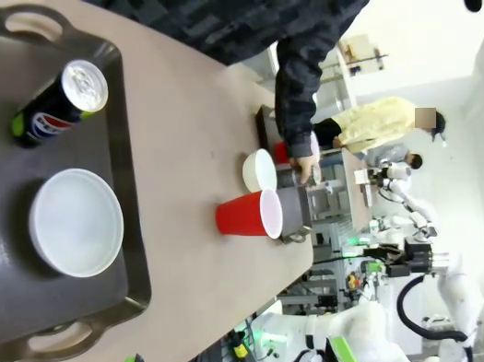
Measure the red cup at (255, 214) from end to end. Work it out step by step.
True span ≈ 13.4 cm
Opposite edges: (216, 214), (281, 214)
Span in pixels = 281 - 216 = 65 px
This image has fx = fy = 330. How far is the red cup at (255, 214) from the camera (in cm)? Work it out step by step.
Distance = focal length · true span / span in pixels = 330 · 13.4 / 65 = 68.0 cm
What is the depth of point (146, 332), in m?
0.489
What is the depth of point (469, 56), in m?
2.929
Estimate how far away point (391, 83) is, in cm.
365.4
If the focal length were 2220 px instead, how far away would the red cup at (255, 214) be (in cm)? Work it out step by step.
Distance = focal length · true span / span in pixels = 2220 · 13.4 / 65 = 457.7 cm
